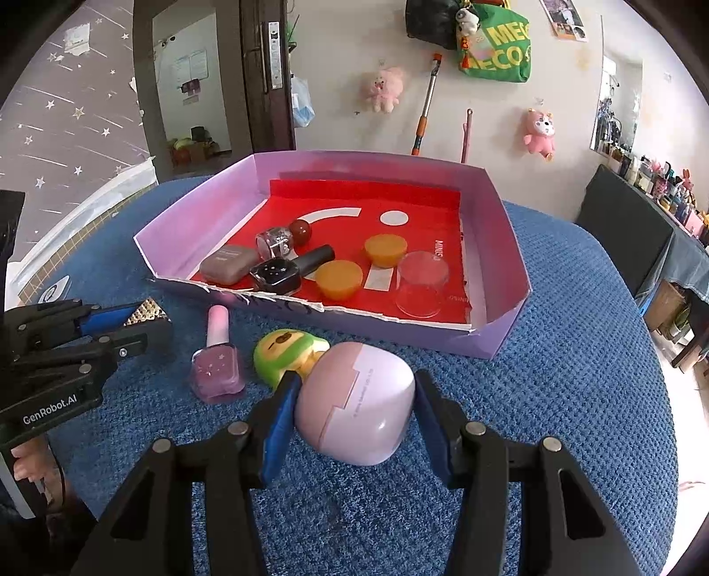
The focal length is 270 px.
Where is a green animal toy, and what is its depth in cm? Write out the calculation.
Location: (288, 355)
Endpoints: (263, 382), (304, 331)
Size in the image = sqrt((304 - 263)^2 + (382 - 331)^2) = 65 px
Real size: about 3.8 cm
Depth = focal length * real size / size in the image = 270 * 3.8 / 65 = 15.8 cm
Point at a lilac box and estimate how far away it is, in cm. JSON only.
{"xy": [501, 231], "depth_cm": 18.6}
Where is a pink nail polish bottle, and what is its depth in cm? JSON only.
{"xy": [217, 363], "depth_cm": 15.5}
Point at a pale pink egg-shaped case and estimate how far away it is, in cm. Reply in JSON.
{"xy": [355, 408], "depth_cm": 9.6}
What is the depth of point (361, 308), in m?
0.209
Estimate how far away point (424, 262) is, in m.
0.192
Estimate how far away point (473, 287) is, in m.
0.219
